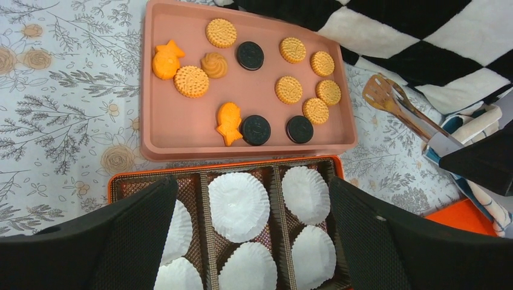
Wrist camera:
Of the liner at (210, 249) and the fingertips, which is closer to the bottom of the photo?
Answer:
the liner at (210, 249)
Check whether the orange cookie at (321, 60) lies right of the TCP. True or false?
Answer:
true
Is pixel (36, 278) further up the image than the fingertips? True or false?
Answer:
false
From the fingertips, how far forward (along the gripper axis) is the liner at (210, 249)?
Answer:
26 millimetres
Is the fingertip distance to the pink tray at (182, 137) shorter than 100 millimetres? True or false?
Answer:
false
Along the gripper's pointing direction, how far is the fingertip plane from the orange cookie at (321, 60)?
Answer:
340 millimetres
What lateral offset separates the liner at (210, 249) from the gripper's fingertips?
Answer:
54 millimetres left
